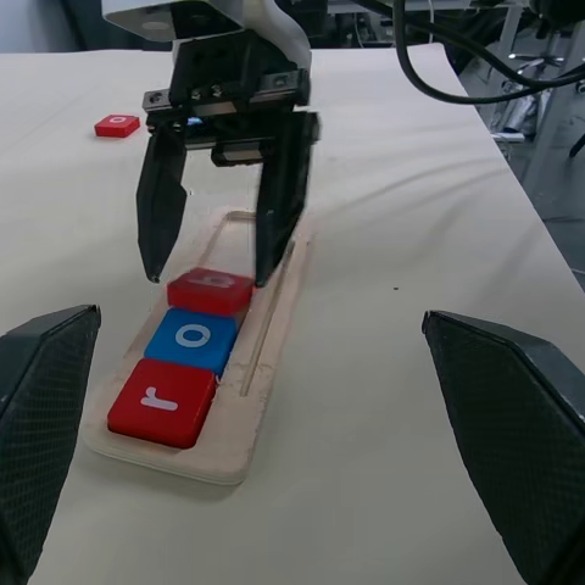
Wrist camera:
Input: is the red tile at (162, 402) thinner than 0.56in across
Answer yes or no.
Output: no
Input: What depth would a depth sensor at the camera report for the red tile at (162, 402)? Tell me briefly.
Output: About 6.2in from the camera.
